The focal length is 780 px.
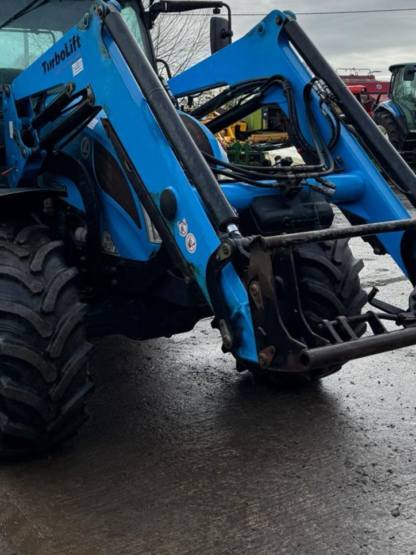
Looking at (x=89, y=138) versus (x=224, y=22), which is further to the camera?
(x=224, y=22)

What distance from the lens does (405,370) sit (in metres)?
4.91

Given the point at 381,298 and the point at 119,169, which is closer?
the point at 119,169

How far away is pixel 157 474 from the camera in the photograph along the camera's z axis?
3482 mm

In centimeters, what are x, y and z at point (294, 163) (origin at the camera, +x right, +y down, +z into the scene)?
(47, -62, 420)

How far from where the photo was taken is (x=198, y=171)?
304cm

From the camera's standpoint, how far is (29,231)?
3.55 meters

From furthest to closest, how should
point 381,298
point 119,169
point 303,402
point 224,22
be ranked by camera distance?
1. point 381,298
2. point 224,22
3. point 303,402
4. point 119,169

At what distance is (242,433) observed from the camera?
391 centimetres

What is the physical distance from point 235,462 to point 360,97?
17432 mm

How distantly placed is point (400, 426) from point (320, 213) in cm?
115

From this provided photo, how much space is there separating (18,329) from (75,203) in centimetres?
90

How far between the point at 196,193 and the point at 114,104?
2.04 feet

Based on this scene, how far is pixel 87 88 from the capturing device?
11.4 feet

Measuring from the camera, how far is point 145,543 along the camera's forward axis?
116 inches

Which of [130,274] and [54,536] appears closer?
[54,536]

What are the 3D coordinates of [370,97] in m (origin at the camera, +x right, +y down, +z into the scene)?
(4.50, -5.00, 21.54)

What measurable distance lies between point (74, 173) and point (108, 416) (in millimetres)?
1278

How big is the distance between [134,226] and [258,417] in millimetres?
1252

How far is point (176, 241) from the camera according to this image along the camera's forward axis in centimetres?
311

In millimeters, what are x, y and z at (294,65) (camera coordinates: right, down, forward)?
(463, -1131, 4125)

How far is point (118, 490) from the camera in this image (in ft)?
10.9

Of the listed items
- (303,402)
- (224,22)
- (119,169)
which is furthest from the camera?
(224,22)
